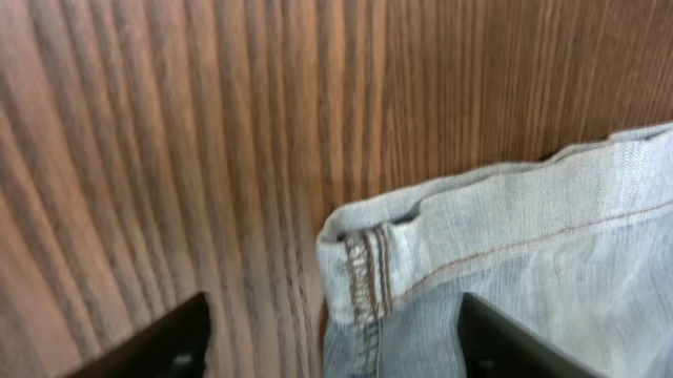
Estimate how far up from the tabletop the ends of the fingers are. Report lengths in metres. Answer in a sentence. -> I'd estimate 0.019 m.
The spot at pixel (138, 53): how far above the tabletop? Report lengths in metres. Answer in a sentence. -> It's 0.000 m up.
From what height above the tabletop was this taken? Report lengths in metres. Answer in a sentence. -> The camera is at 0.091 m.
